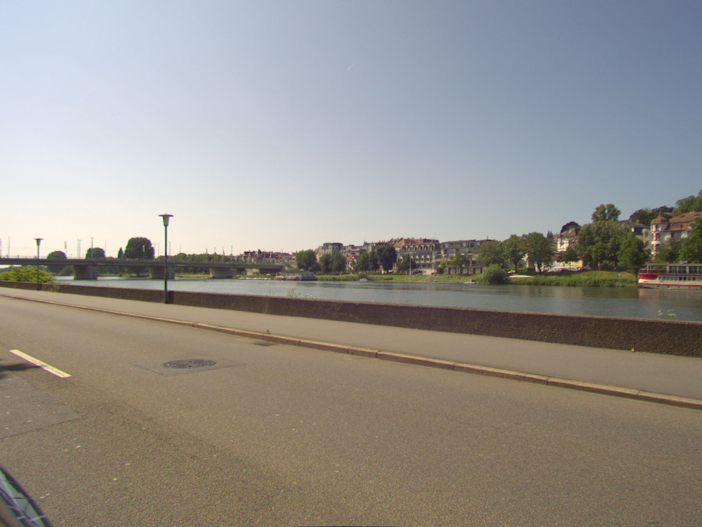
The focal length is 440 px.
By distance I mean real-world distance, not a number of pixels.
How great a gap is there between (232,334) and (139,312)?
766 cm

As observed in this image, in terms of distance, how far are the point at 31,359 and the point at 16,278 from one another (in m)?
41.8

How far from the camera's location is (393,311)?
452 inches

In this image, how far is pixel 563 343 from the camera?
28.6 feet

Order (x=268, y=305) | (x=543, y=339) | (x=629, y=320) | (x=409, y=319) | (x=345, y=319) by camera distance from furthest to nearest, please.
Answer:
(x=268, y=305), (x=345, y=319), (x=409, y=319), (x=543, y=339), (x=629, y=320)

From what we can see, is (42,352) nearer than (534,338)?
Yes

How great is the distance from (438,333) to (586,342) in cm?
318

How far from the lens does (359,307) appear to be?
40.1 feet

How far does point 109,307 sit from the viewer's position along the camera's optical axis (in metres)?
19.1

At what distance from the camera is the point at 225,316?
584 inches

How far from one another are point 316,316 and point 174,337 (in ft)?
13.8

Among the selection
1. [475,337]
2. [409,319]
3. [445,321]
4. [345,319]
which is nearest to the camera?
[475,337]

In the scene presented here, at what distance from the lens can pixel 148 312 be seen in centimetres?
1681

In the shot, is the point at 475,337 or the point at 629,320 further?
the point at 475,337

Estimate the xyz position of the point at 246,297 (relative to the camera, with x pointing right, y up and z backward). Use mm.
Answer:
(-3812, -1181, -15913)

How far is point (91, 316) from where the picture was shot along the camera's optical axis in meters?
16.0

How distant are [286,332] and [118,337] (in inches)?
155

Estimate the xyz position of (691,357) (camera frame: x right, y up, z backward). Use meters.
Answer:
(5.69, -1.52, -7.34)

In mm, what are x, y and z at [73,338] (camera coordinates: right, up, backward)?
(-6428, -1694, -10112)

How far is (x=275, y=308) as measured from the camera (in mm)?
14712

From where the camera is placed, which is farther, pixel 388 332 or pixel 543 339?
pixel 388 332

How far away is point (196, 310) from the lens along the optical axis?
57.5ft

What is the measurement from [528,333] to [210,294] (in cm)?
1274
